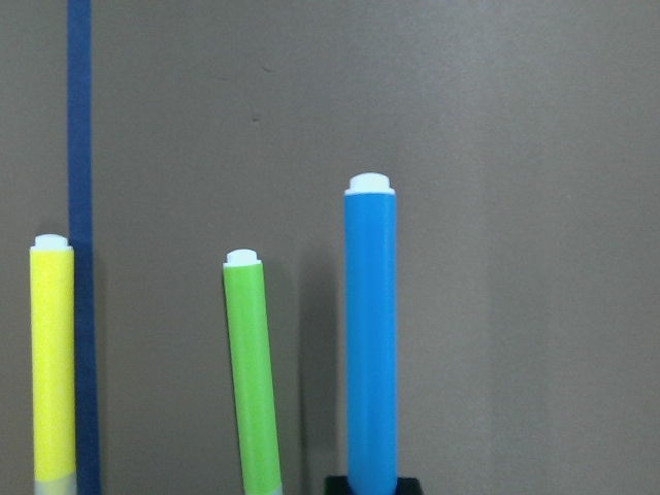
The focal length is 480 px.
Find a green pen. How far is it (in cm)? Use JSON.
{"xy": [241, 270], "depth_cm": 19.4}
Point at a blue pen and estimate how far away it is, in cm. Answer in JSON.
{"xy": [369, 200], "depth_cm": 13.8}
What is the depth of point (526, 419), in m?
0.206
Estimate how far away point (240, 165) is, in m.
0.206
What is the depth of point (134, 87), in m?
0.204
